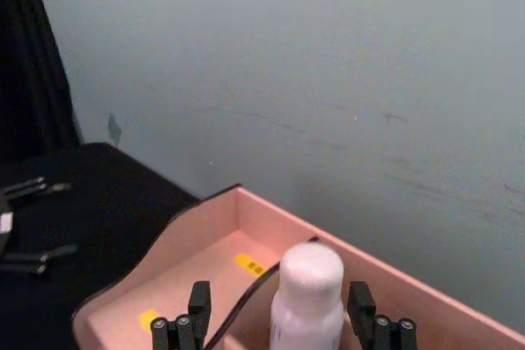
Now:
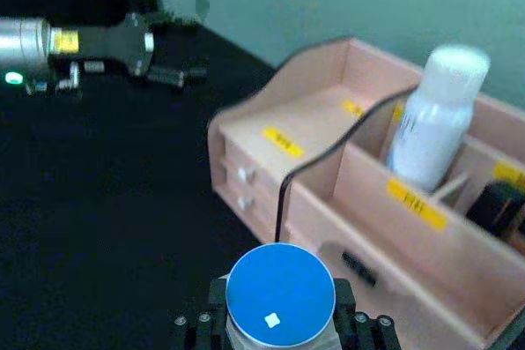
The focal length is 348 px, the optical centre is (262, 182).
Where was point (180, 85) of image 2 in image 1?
[40, 271]
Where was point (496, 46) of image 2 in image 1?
[380, 185]
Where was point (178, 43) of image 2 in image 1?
[87, 174]
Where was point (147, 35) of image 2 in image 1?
[4, 215]
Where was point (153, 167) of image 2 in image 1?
out of view
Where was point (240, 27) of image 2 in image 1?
[152, 153]
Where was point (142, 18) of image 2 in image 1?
[3, 191]
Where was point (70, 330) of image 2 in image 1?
out of view
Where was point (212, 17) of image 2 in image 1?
[125, 142]
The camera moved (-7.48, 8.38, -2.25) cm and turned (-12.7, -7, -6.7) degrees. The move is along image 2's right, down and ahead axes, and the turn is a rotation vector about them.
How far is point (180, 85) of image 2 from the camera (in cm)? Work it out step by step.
Match in image 1: (40, 271)
Lens distortion: small
With the camera's turn undone = (40, 271) rotated by (12.7, 7, 6.7) degrees = (96, 167)
Disparity in x = 96 − 180 = -84 px
Pixels from centre = 96 − 262 = -166 px
Depth = (focal length × move right − pixels from centre × move ahead) / disparity = (348 × (-7.48) − (-166) × (-2.25)) / (-84) = (-2603.04 − 373.5) / (-84) = -2976.54 / (-84) = 35.4 cm
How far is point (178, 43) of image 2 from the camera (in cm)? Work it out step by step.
Match in image 1: (87, 174)
Lens distortion: small
With the camera's turn undone = (87, 174) rotated by (12.7, 7, 6.7) degrees = (139, 80)
Disparity in x = 139 − 178 = -39 px
Pixels from centre = 139 − 262 = -123 px
Depth = (focal length × move right − pixels from centre × move ahead) / disparity = (348 × (-7.48) − (-123) × (-2.25)) / (-39) = (-2603.04 − 276.75) / (-39) = -2879.79 / (-39) = 73.8 cm
